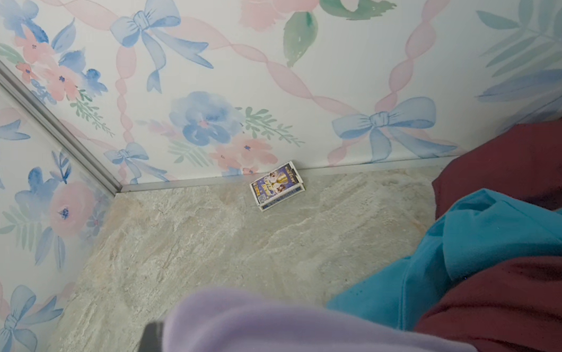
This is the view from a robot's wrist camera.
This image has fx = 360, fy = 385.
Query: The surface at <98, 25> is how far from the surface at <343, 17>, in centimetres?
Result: 39.5 centimetres
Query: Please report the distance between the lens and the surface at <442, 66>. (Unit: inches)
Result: 21.7 inches
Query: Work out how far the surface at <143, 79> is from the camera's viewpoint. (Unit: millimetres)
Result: 631 millimetres
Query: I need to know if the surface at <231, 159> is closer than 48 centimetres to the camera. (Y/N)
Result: N
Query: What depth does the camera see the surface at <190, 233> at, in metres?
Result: 0.734 metres
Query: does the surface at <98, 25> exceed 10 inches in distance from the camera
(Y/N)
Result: Y
